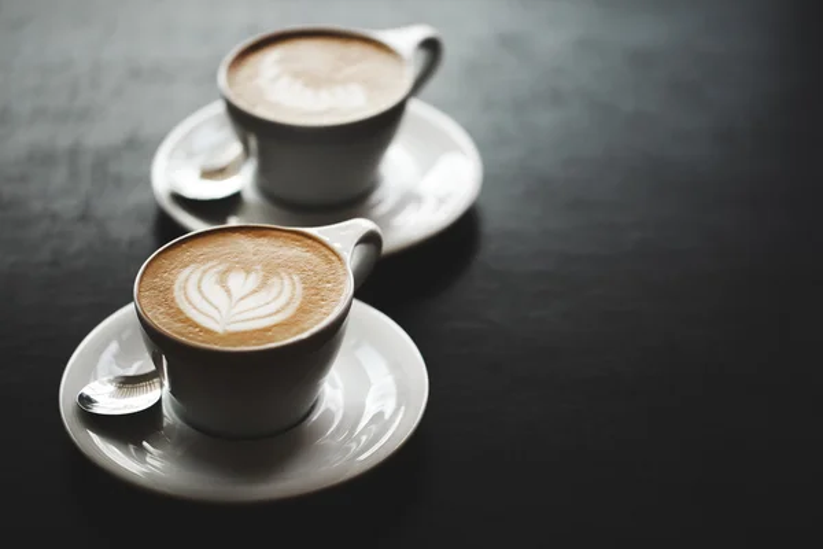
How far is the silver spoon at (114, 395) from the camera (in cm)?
65.4
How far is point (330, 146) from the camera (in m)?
0.774
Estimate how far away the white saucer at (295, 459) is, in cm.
64.7
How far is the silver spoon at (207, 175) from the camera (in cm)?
79.3
